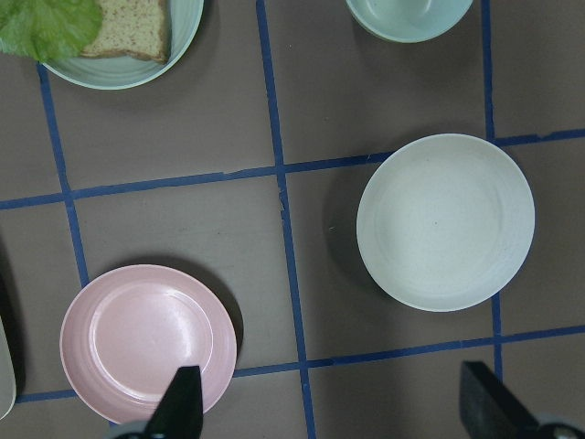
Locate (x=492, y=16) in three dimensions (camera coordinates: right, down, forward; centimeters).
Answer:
(21.7, -22.5, 46.6)

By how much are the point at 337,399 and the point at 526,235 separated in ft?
0.98

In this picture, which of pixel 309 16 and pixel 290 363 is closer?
pixel 309 16

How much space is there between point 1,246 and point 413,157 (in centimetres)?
48.2

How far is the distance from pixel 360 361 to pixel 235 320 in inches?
6.43

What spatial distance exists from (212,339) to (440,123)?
1.206 ft

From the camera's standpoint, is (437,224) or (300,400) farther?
(300,400)

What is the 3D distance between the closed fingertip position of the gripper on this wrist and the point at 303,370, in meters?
0.39

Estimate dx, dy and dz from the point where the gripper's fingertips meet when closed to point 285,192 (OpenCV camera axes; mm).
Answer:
(-23, -91, 330)

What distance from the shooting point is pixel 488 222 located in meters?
0.49

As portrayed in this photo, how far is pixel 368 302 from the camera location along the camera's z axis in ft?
1.69

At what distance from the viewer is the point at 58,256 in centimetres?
49.4

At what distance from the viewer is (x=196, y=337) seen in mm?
510

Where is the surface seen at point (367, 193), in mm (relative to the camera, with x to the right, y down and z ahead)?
(81, -31, 471)

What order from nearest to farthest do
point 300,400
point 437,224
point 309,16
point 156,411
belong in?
point 156,411 → point 309,16 → point 437,224 → point 300,400

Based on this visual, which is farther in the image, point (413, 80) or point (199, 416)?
point (413, 80)

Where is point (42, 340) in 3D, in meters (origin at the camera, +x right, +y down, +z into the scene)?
(-0.304, 0.144, 0.510)

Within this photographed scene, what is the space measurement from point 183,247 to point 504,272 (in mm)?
374

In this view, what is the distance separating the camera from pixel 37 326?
507 mm

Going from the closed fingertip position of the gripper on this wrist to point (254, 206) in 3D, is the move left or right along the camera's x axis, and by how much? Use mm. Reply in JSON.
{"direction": "left", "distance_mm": 59}

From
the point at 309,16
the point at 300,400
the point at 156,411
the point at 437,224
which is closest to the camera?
the point at 156,411

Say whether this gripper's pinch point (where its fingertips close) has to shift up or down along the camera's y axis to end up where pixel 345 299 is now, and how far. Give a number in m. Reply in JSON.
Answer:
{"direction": "down", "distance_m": 0.037}

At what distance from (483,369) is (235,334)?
40.9 centimetres

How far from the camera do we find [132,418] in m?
0.51

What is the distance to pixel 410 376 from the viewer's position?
1.742ft

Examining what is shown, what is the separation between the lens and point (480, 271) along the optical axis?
1.643 ft

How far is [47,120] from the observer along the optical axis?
468 mm
